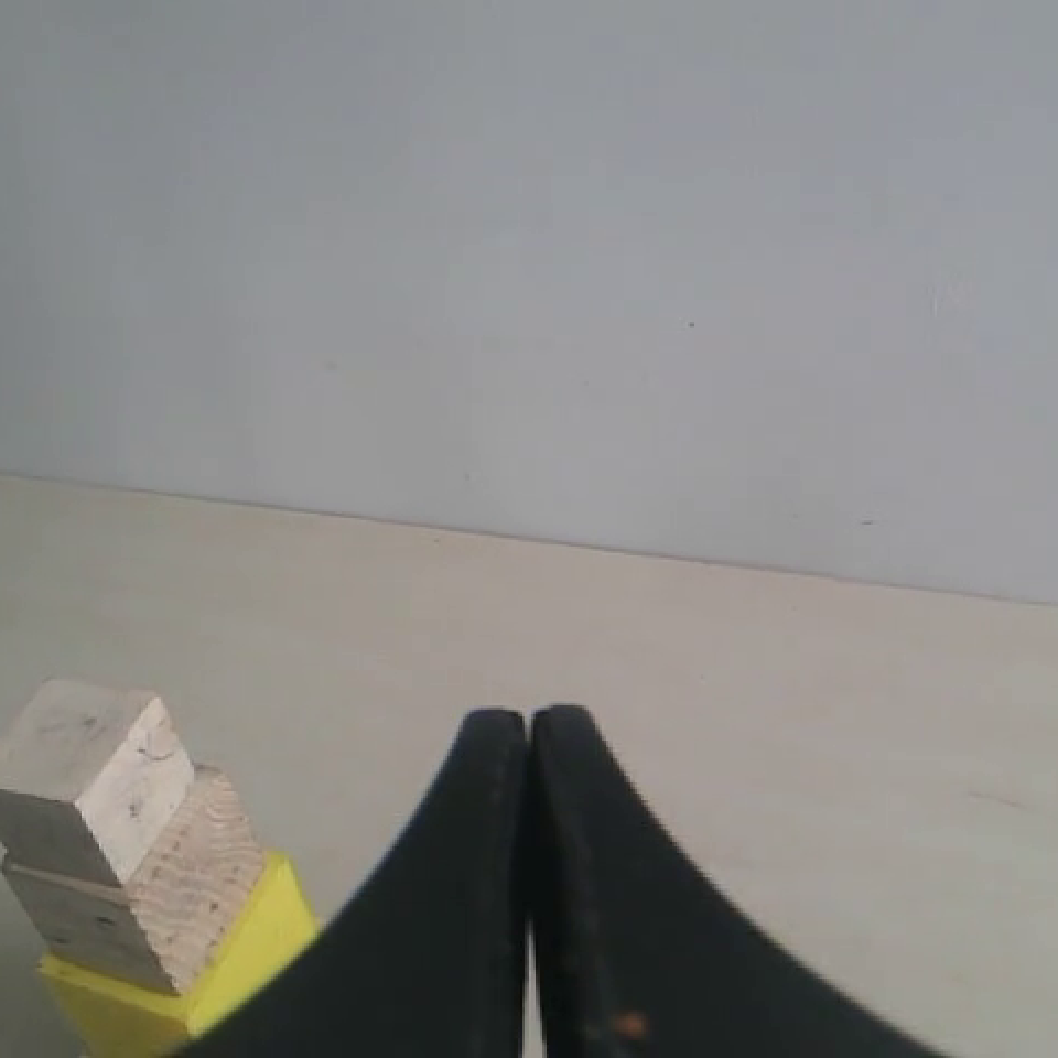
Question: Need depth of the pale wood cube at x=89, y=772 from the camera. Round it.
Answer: That's 0.30 m.

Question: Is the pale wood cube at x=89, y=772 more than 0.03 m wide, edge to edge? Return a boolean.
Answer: true

